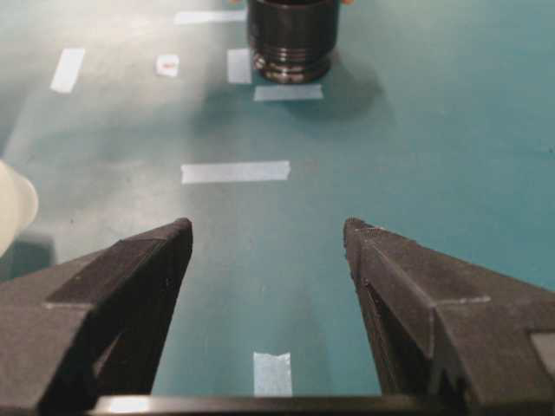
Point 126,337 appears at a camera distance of 12 cm.
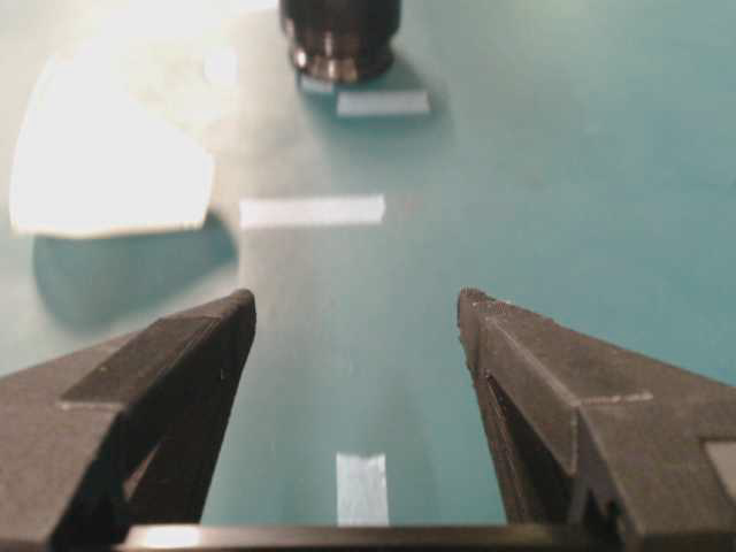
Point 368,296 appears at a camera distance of 33 cm.
